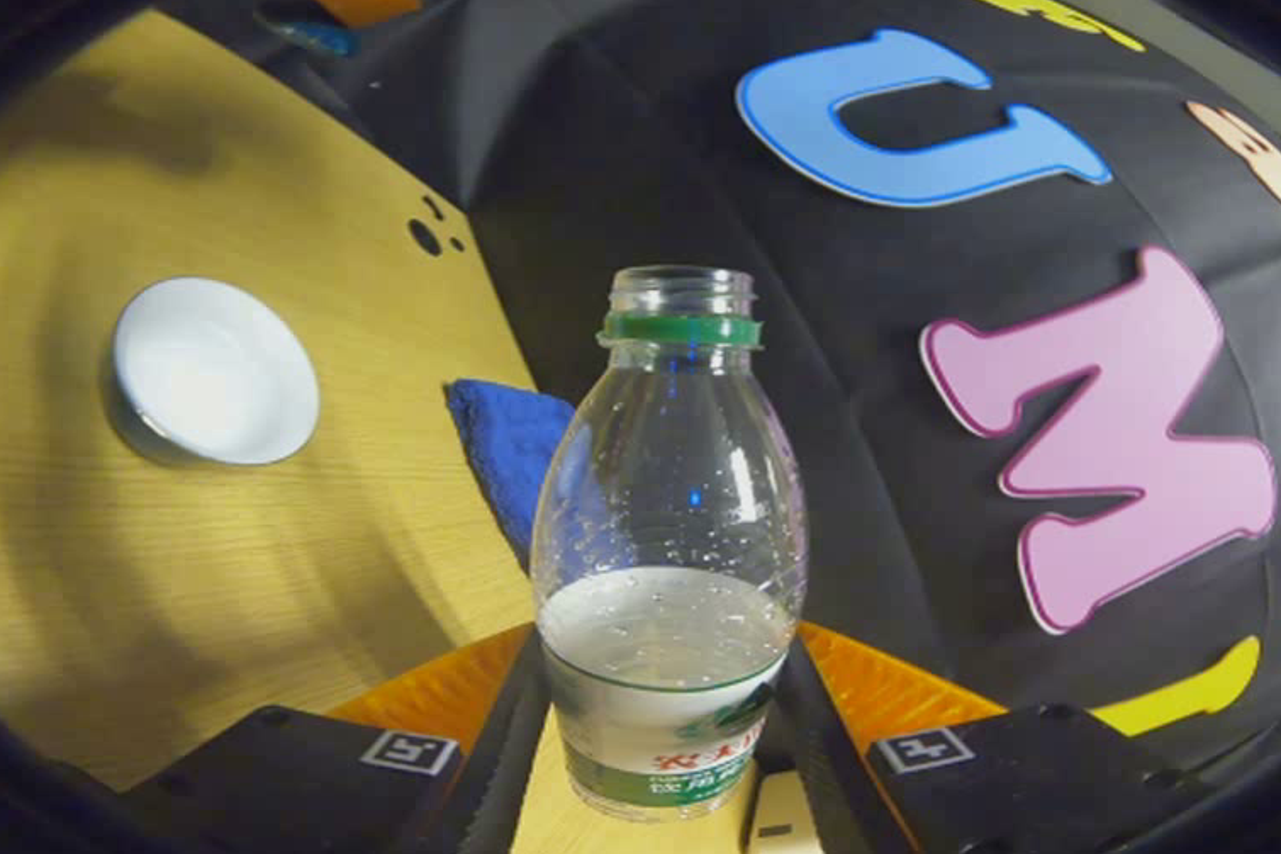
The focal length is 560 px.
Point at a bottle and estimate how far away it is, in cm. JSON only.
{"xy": [671, 545], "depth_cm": 10.5}
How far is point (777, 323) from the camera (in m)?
0.560
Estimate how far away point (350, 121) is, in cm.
59.5
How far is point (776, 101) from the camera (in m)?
0.515
